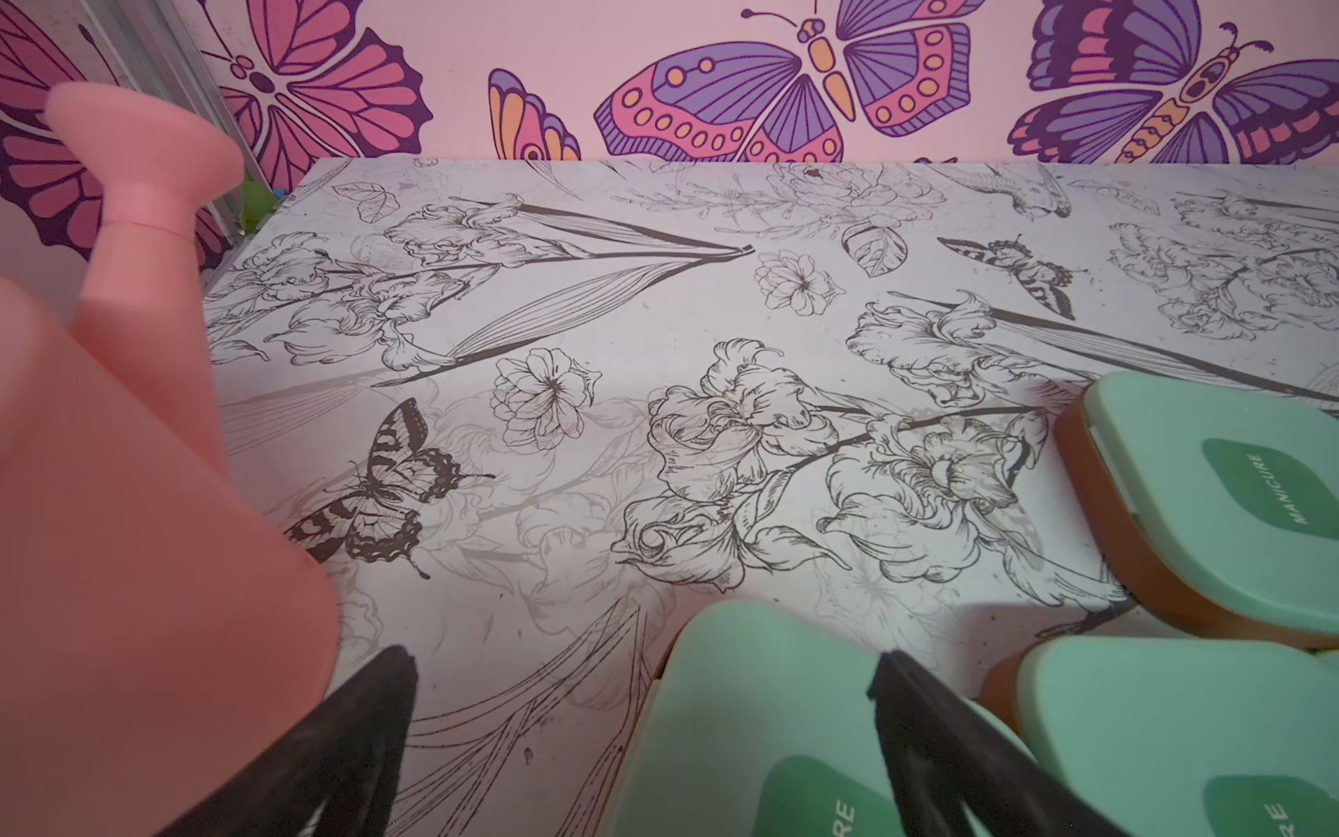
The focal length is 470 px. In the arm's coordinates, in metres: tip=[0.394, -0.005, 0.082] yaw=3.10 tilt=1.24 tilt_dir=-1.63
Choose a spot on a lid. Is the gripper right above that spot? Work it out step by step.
Lid: at (1188, 734)
Spot straight below the gripper: (641, 732)
Error right in the image ≈ 0.155 m
Error up in the image ≈ 0.000 m
Image right, in the arm's axes = (cos(yaw), sin(yaw)) = (cos(3.10), sin(3.10)) = (-0.999, 0.042)
Image up, in the arm's axes = (-sin(yaw), cos(yaw)) = (-0.042, -0.999)
Move = error right * image right + error up * image up = 0.155 * (-0.999, 0.042) + 0.000 * (-0.042, -0.999) = (-0.155, 0.007) m
Goal = tip + move = (0.394, -0.005) + (-0.155, 0.007) = (0.239, 0.002) m
Length of the move = sqrt((-0.155)^2 + 0.007^2) = 0.155 m
Lined up (within 0.02 m)? 0.155 >= 0.02, so no
